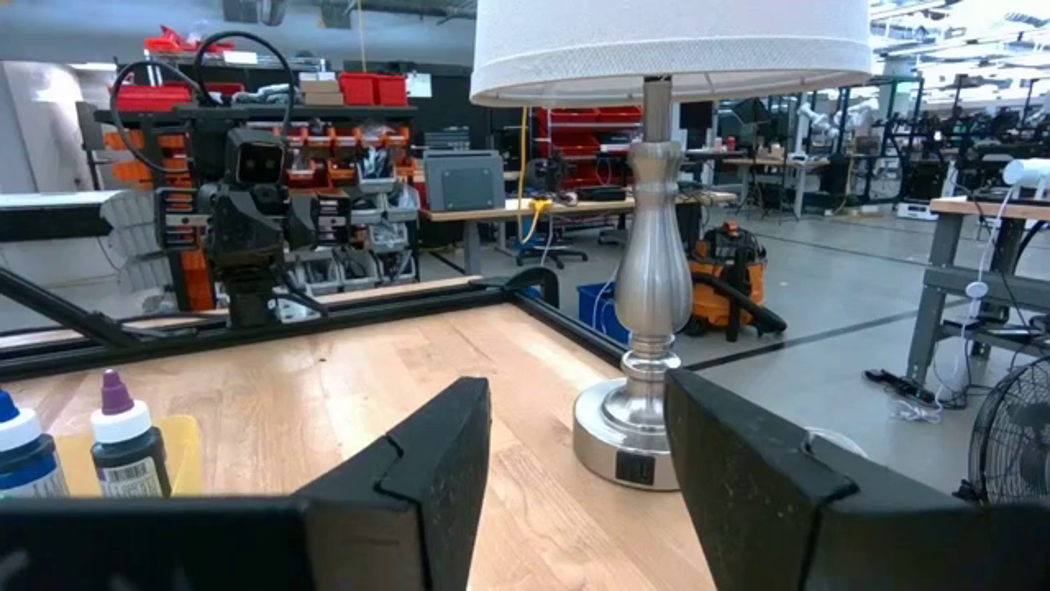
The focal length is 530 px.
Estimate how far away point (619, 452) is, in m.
0.392
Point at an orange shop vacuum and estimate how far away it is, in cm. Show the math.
Position in the image: (727, 261)
Endpoints: (717, 229), (737, 337)
Span in the image = sqrt((737 - 717)^2 + (337 - 229)^2) = 110 px
Actual span: about 61.4 cm
Distance from the camera = focal length * actual span / span in the image = 530 * 61.4 / 110 = 295.8 cm
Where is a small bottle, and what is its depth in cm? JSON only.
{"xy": [128, 444], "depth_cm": 30.6}
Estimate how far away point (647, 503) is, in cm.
37.5
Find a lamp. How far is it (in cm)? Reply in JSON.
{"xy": [566, 51], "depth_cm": 26.2}
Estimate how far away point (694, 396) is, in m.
0.091
